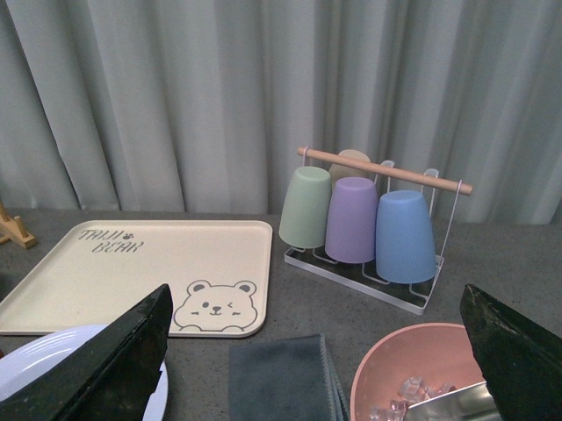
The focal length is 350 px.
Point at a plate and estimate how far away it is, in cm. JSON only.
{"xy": [32, 360], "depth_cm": 39.9}
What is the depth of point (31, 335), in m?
0.46
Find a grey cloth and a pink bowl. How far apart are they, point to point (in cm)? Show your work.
Grey cloth: pixel (284, 379), depth ~ 38.1 cm
Pink bowl: pixel (434, 351), depth ~ 34.2 cm
Offset across the image ~ 15.5 cm
Depth offset = 38.1 - 34.2 = 3.9 cm
Straight-line distance = sqrt(offset across the image**2 + depth offset**2) = sqrt(15.5**2 + 3.9**2) = 16.0 cm
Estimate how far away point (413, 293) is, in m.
0.50
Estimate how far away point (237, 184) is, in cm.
69.1
